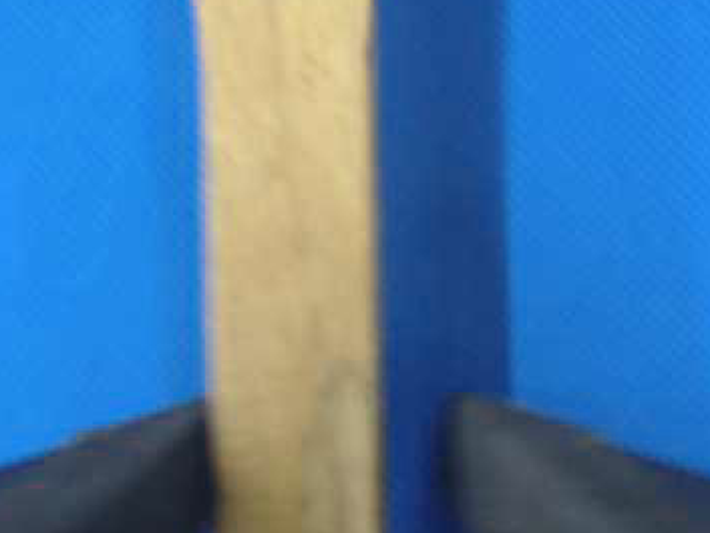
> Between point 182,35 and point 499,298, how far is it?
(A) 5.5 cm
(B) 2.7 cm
A
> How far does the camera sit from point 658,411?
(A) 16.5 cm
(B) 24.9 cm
A
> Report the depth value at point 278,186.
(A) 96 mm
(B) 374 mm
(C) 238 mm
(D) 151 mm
D
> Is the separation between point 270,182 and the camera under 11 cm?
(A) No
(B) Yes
A
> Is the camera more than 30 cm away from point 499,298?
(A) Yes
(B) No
B
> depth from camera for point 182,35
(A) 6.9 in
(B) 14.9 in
A
